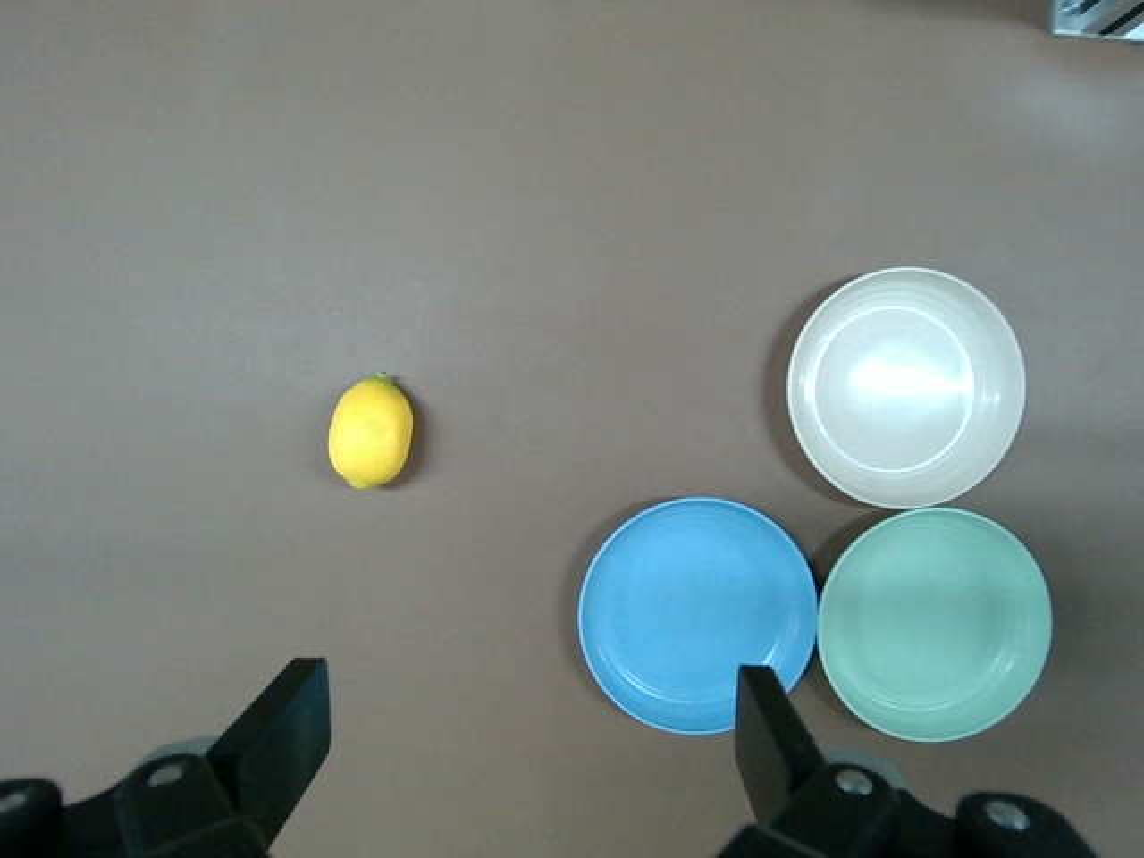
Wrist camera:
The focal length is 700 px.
Q1. Do you know how wide the lemon is, in millimetres?
A1. 61 mm

Q2. Would you mind estimating how wide the mint green plate at column 935, row 612 is, in millimetres?
A2. 194 mm

Q3. The blue plate at column 698, row 590 — depth, in millimetres?
A3. 588 mm

Q4. I want to know how far the lemon is from the camera. Give it in millimetres.
A4. 519 mm

